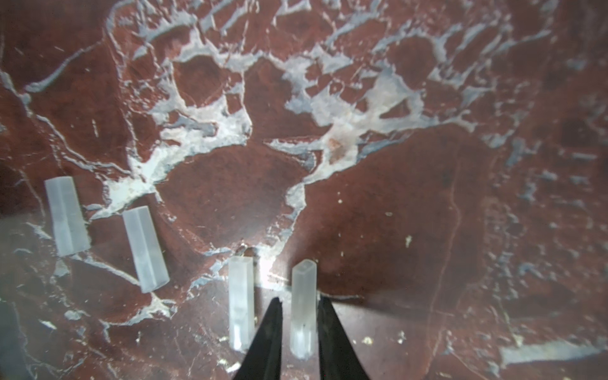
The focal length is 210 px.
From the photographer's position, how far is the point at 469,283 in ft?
0.291

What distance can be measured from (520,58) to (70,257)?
242mm

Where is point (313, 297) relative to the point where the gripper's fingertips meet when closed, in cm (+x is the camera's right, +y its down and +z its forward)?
(0.6, -0.2, 0.5)

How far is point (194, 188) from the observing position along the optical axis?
107 mm

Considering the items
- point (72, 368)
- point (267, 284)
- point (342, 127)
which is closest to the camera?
point (342, 127)

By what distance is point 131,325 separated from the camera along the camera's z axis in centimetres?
13.4

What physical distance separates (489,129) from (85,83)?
0.600ft

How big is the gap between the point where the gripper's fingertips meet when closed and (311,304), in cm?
0.7

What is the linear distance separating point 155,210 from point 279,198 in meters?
0.070

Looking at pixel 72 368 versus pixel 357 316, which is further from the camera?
pixel 72 368

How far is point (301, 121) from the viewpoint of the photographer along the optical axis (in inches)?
3.55

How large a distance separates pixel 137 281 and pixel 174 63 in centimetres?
11.5

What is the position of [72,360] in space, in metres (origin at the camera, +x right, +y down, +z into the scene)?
(-0.161, 0.116, 0.153)

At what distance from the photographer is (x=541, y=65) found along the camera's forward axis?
0.071 meters

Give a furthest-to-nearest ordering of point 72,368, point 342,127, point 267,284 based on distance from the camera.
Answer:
1. point 72,368
2. point 267,284
3. point 342,127

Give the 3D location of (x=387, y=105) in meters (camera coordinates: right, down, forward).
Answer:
(0.035, -0.029, 0.083)

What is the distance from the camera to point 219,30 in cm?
9.0

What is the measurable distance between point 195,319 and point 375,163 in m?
0.125

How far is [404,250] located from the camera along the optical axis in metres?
0.092

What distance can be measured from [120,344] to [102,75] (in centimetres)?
15.2

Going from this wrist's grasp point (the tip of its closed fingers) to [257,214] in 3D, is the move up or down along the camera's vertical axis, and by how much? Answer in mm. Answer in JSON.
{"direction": "up", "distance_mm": 38}

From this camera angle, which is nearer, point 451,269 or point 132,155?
point 451,269

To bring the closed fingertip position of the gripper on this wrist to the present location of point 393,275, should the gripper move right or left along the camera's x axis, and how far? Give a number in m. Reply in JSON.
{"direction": "right", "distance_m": 0.041}

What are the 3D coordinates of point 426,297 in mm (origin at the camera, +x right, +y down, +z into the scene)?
(56, 45, 93)

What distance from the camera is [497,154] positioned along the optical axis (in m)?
0.078

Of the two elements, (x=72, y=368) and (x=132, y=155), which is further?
(x=72, y=368)

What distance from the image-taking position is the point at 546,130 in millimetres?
74
